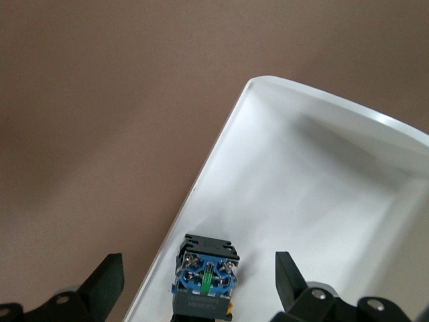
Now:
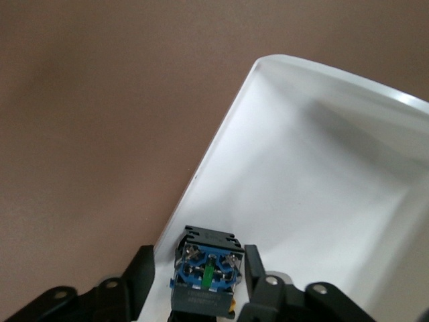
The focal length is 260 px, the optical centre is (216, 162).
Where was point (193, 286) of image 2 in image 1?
[193, 291]
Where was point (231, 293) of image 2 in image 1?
[228, 297]
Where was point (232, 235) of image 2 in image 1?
[229, 243]
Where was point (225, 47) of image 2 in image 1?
[224, 57]
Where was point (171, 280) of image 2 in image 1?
[173, 285]
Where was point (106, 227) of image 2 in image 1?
[111, 231]
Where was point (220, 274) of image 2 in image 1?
[218, 280]
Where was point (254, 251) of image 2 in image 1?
on the gripper
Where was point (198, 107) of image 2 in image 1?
[198, 115]
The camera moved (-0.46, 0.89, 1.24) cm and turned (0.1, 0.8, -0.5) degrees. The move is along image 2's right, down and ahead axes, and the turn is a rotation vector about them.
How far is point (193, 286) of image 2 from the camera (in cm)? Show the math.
Match in image 1: (193, 291)
Lens distortion: small
Without the rotation = (193, 291) rotated by (-0.1, -0.8, 0.5) degrees = (188, 292)
Shift in y = 292 − 286 = 6 px, too small to triangulate
Depth by eye ≈ 15.3 cm
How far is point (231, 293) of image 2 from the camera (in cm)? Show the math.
Match in image 1: (228, 297)
Lens distortion: small
Without the rotation = (228, 297) rotated by (-0.1, -0.8, 0.5) degrees = (223, 298)
Shift in x = 223 − 231 = -8 px, too small to triangulate
Depth by eye ≈ 15.6 cm
